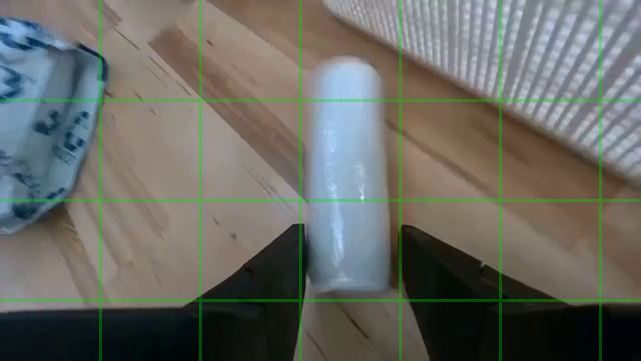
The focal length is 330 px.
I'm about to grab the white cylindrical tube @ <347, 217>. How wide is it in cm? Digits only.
2.7
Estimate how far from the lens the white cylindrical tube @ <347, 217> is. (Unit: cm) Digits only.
10.1
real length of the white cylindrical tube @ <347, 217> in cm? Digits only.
8.0
